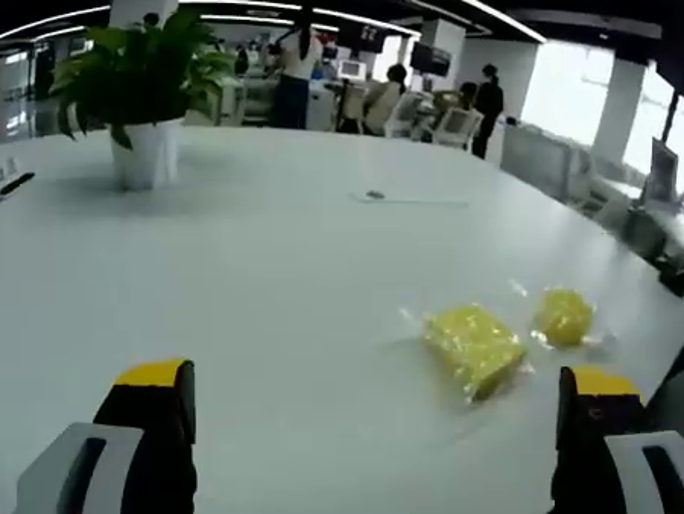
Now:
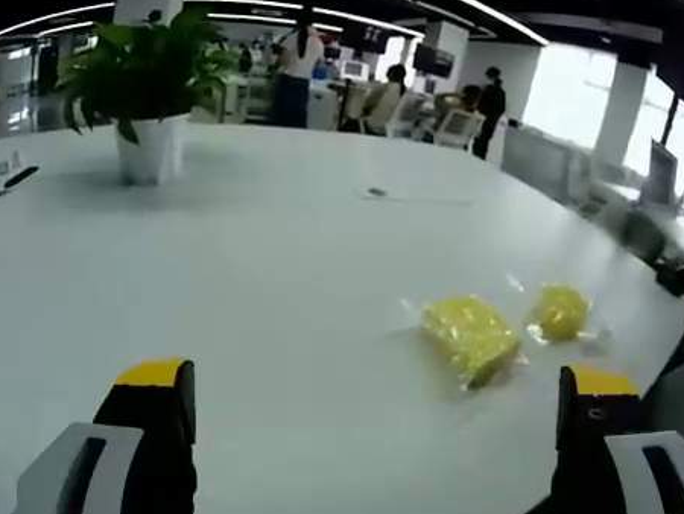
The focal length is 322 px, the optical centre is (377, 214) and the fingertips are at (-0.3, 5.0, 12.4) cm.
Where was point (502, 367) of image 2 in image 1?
[506, 377]
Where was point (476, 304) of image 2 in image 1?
[479, 312]
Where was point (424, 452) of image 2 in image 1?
[428, 467]
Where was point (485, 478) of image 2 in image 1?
[491, 491]
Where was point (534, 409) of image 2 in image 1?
[539, 419]
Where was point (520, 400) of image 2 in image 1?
[524, 408]
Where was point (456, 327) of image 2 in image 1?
[458, 337]
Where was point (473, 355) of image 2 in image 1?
[477, 366]
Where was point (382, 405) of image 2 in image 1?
[384, 420]
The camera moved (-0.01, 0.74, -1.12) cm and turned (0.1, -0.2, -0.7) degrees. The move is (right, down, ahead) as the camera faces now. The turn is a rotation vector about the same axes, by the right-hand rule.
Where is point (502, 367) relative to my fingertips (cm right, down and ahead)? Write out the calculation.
Match in image 1: (506, 377)
Lens distortion: too large to triangulate
Depth: about 27.7 cm
Right of the camera: about 12.4 cm
Down from the camera: about 15.2 cm
From the fingertips = (right, down, depth) - fingertips = (12.4, 15.2, 27.7) - (-0.3, 5.0, 12.4) = (12.7, 10.2, 15.3) cm
Is that point where the fingertips would close? no
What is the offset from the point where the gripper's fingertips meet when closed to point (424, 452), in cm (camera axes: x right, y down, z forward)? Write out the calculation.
Match in image 1: (428, 467)
Lens distortion: too large to triangulate
Depth: about 20.2 cm
Right of the camera: about 3.7 cm
Down from the camera: about 18.8 cm
From the fingertips = (right, down, depth) - fingertips = (3.7, 18.8, 20.2) - (-0.3, 5.0, 12.4) = (4.0, 13.8, 7.8) cm
Is that point where the fingertips would close? no
